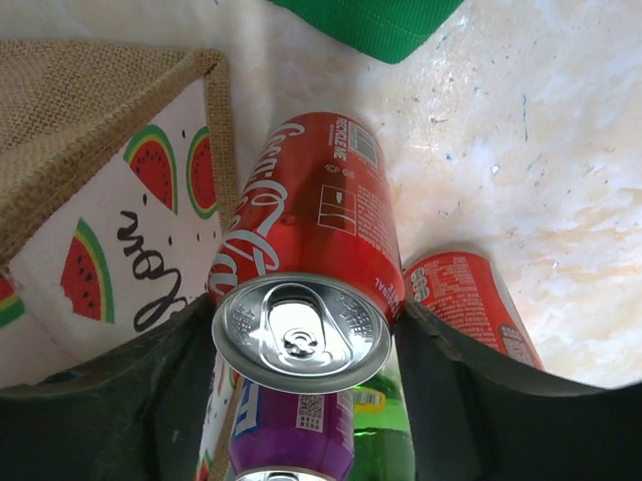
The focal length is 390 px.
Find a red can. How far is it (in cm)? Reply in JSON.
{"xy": [457, 285], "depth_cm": 20.9}
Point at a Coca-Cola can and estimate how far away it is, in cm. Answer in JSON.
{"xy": [306, 283], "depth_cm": 10.5}
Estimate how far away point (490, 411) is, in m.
0.066
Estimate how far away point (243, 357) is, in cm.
12.4
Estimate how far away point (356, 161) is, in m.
0.148
